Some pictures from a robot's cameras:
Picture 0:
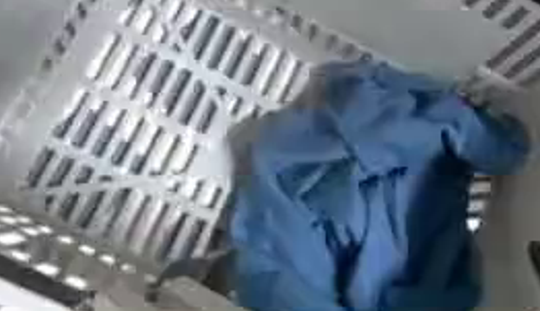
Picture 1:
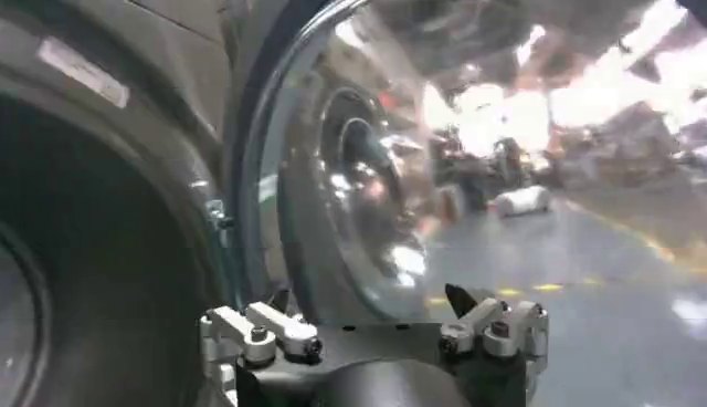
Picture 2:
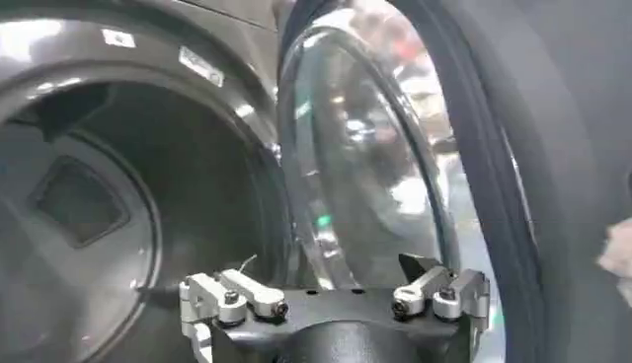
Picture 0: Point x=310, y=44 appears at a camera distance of twenty-four inches.
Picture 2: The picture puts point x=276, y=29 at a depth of twenty-six inches.
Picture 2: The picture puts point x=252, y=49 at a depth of twenty-two inches.
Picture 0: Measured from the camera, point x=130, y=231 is twenty-two inches away.
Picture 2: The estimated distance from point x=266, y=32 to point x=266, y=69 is three inches.
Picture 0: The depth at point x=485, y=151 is twenty-two inches.
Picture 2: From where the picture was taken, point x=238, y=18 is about twenty-two inches away.
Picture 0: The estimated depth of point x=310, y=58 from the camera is twenty-four inches.
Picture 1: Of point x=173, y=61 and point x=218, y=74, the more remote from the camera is point x=218, y=74.
